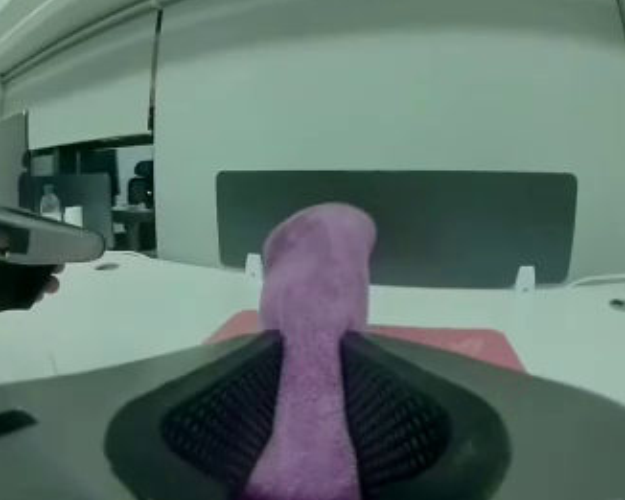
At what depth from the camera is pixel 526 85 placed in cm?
63.0

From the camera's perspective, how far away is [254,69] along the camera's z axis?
0.826m

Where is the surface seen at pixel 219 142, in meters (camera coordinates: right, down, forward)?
(-0.325, -0.360, 0.922)

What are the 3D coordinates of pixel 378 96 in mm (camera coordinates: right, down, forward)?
(196, -443, 753)

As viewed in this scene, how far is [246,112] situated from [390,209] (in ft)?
2.010

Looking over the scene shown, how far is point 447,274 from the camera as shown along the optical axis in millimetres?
575

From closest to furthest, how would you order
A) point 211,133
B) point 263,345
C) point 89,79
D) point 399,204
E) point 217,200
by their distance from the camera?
point 263,345 < point 399,204 < point 217,200 < point 211,133 < point 89,79

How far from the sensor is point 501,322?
1.457 feet

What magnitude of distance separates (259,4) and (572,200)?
1082 millimetres

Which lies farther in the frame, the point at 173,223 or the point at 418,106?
the point at 173,223

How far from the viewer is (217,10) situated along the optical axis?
2.616 ft

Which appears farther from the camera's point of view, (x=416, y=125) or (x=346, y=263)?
(x=416, y=125)

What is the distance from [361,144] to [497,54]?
501 millimetres

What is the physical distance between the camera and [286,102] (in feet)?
2.714

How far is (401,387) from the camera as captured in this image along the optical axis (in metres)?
0.079

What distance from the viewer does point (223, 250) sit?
2.266ft

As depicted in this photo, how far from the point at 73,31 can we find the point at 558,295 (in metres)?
2.139

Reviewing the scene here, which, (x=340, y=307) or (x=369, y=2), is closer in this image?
(x=340, y=307)

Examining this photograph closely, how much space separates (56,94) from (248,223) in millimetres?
1478

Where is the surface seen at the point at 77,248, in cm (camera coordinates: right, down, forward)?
(-18.6, 0.7, 19.7)

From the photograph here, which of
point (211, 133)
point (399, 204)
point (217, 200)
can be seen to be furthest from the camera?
point (211, 133)

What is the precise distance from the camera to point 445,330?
1.462 ft

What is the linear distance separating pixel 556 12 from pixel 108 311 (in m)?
1.405
